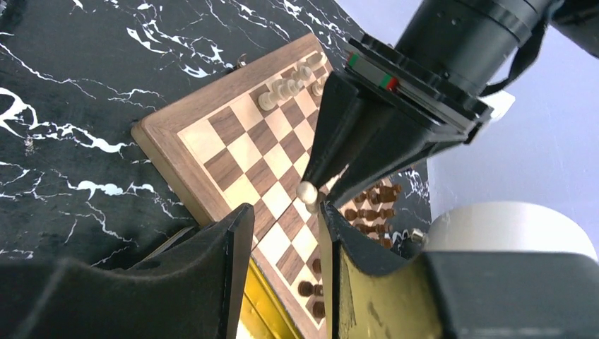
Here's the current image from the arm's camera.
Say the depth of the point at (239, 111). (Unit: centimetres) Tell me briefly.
Around 30.2 cm.

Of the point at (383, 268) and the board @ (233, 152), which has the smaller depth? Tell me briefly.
The point at (383, 268) sits closer.

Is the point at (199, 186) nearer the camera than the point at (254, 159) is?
yes

